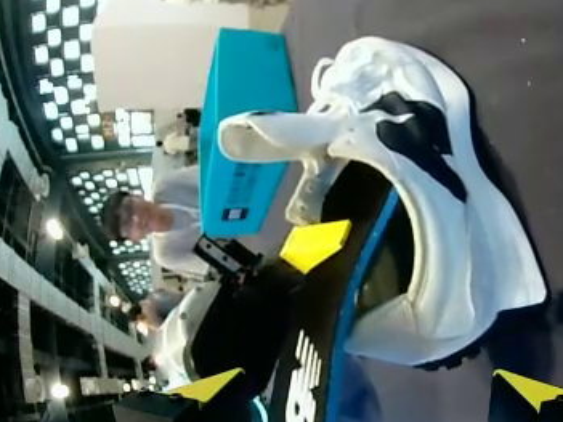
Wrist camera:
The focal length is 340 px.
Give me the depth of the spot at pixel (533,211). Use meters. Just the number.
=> 0.163
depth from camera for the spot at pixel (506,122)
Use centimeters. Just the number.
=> 18.1
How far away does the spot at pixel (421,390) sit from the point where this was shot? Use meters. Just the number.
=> 0.261
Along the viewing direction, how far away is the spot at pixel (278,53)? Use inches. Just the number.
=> 24.6
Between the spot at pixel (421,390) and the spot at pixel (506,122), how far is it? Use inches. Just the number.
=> 9.7
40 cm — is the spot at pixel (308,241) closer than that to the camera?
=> Yes.
